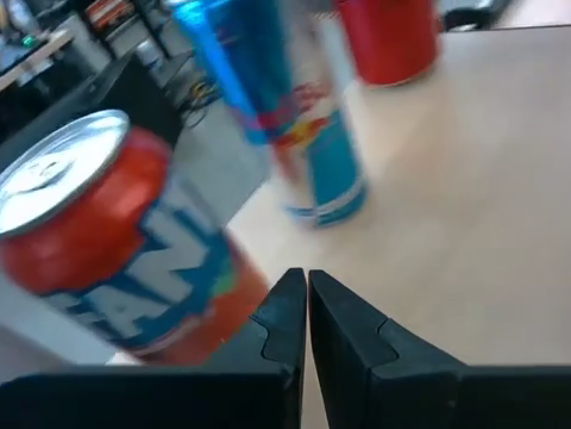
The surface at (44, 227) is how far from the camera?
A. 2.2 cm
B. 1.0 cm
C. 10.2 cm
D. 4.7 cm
C.
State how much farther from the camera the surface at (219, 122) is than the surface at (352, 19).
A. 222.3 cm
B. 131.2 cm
A.
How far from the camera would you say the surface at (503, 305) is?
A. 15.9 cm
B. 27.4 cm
A.
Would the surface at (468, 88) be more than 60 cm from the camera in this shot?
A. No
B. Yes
A.
